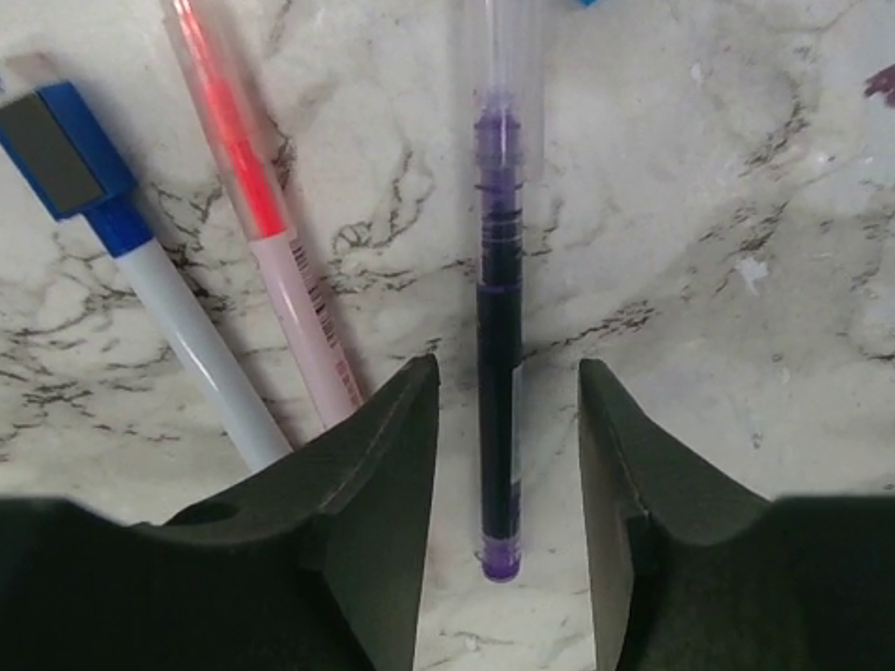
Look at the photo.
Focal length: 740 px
How far does the hand need to go straight ahead to be even with the red pen at pixel <247, 189>? I need it in centimetres. Digits only.
2.3

Please report the distance between the fingertips and the white pen at pixel <191, 339>. I need it in centimetres. Digits only.
6.7

How far ahead of the fingertips is the dark purple pen at pixel <494, 311>, measured along the gripper's pointing direction? I need it in centimetres. Digits only.
1.0

I need to line up with the red pen at pixel <247, 189>. How far sideways? I need it in centimetres.
left 5.0

